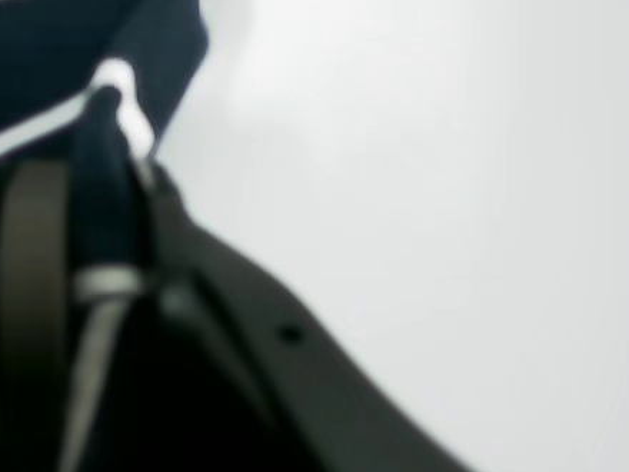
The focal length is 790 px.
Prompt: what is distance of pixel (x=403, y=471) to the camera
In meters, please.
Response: 0.069m.

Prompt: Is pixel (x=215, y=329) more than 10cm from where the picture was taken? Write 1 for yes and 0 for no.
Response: 0

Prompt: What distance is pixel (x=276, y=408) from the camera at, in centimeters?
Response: 7.5cm.

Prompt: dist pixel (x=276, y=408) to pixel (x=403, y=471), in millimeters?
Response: 13mm.

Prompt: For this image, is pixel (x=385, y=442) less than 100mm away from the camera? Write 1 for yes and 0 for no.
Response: 1

